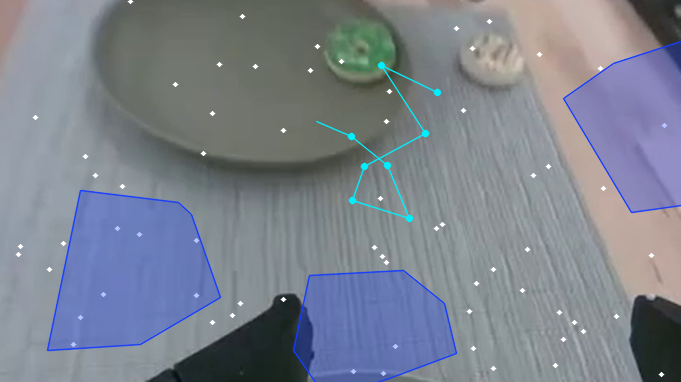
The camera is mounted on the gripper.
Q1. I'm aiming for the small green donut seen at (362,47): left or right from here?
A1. Left

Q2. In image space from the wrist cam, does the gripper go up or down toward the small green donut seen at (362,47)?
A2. Up

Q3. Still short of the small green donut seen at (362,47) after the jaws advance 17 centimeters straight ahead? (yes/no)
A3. Yes

